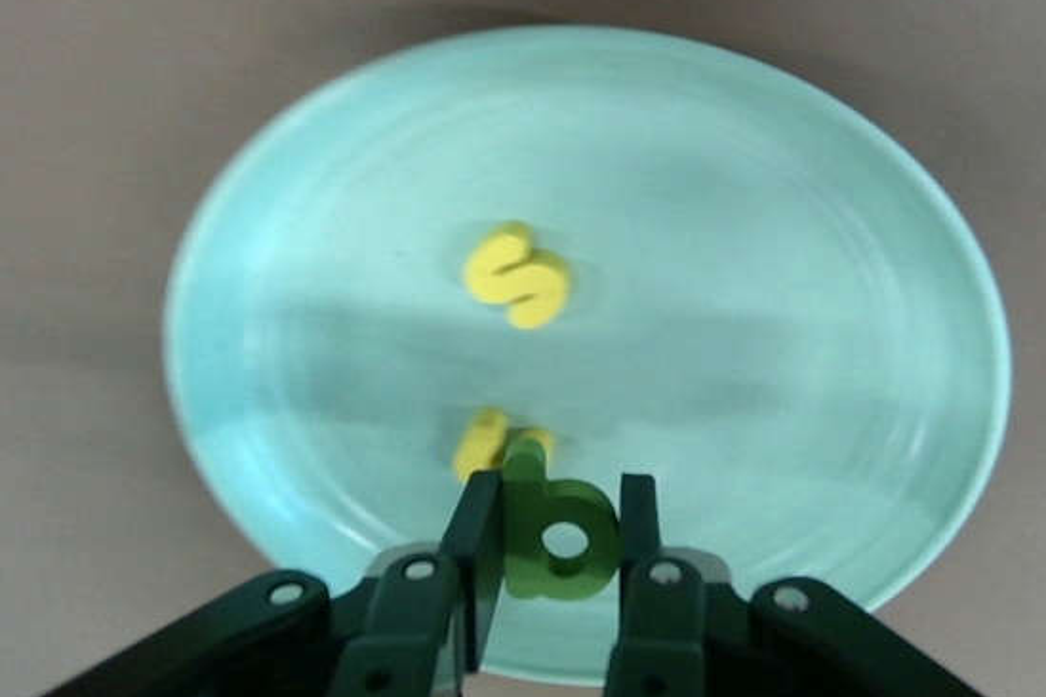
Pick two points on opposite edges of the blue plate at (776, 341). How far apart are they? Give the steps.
Physical span: about 18.3 cm
Edges: (168, 301), (1004, 325)
Span in the image = sqrt((1004 - 168)^2 + (325 - 301)^2) = 836 px
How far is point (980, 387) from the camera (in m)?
0.169
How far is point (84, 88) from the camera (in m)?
0.167
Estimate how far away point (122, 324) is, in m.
0.198
